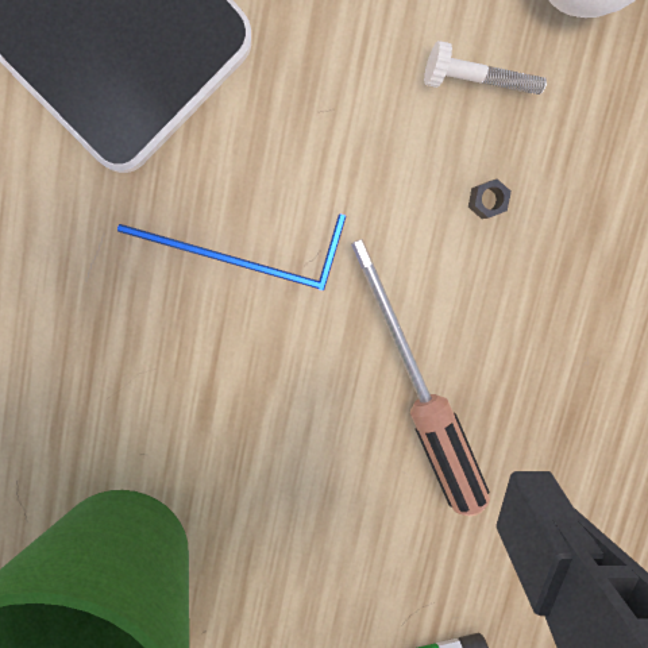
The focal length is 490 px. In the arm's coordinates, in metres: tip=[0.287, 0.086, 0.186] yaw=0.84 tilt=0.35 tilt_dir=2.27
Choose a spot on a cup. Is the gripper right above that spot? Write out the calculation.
Cup: pixel (89, 571)
Spot straight below the gripper: (250, 359)
Error right in the image ≈ -0.045 m
Error up in the image ≈ -0.046 m
Image right, in the arm's axes = (cos(yaw), sin(yaw)) = (cos(0.84), sin(0.84)) = (0.667, 0.745)
Image up, in the arm's axes = (-sin(yaw), cos(yaw)) = (-0.745, 0.667)
Move = error right · image right + error up · image up = -0.045 · (0.667, 0.745) + (-0.046) · (-0.745, 0.667) = (0.004, -0.064) m
Goal = tip + move = (0.287, 0.086) + (0.004, -0.064) = (0.291, 0.022) m
Length of the move = √(0.004² + (-0.064)²) = 0.064 m
Lined up (within 0.02 m)? 0.064 ≥ 0.02, so no
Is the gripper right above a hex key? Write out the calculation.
Hex key: pixel (245, 262)
Spot straight below the gripper: (250, 359)
Error right in the image ≈ -0.001 m
Error up in the image ≈ 0.039 m
Image right, in the arm's axes = (cos(yaw), sin(yaw)) = (cos(0.84), sin(0.84)) = (0.667, 0.745)
Image up, in the arm's axes = (-sin(yaw), cos(yaw)) = (-0.745, 0.667)
Move = error right · image right + error up · image up = -0.001 · (0.667, 0.745) + 0.039 · (-0.745, 0.667) = (-0.030, 0.025) m
Goal = tip + move = (0.287, 0.086) + (-0.030, 0.025) = (0.257, 0.111) m
Length of the move = √((-0.030)² + 0.025²) = 0.039 m
Lined up (within 0.02 m)? 0.039 ≥ 0.02, so no
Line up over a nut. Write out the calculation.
Nut: pixel (500, 199)
Spot straight below the gripper: (250, 359)
Error right in the image ≈ 0.098 m
Error up in the image ≈ 0.062 m
Image right, in the arm's axes = (cos(yaw), sin(yaw)) = (cos(0.84), sin(0.84)) = (0.667, 0.745)
Image up, in the arm's axes = (-sin(yaw), cos(yaw)) = (-0.745, 0.667)
Move = error right · image right + error up · image up = 0.098 · (0.667, 0.745) + 0.062 · (-0.745, 0.667) = (0.019, 0.114) m
Goal = tip + move = (0.287, 0.086) + (0.019, 0.114) = (0.306, 0.200) m
Length of the move = √(0.019² + 0.114²) = 0.116 m
Lined up before moving (within 0.02 m)? 0.116 ≥ 0.02, so no
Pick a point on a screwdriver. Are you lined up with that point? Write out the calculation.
Screwdriver: pixel (432, 415)
Spot straight below the gripper: (250, 359)
Error right in the image ≈ 0.070 m
Error up in the image ≈ -0.019 m
Image right, in the arm's axes = (cos(yaw), sin(yaw)) = (cos(0.84), sin(0.84)) = (0.667, 0.745)
Image up, in the arm's axes = (-sin(yaw), cos(yaw)) = (-0.745, 0.667)
Move = error right · image right + error up · image up = 0.070 · (0.667, 0.745) + (-0.019) · (-0.745, 0.667) = (0.061, 0.039) m
Goal = tip + move = (0.287, 0.086) + (0.061, 0.039) = (0.348, 0.125) m
Length of the move = √(0.061² + 0.039²) = 0.072 m
Lined up (within 0.02 m)? 0.072 ≥ 0.02, so no
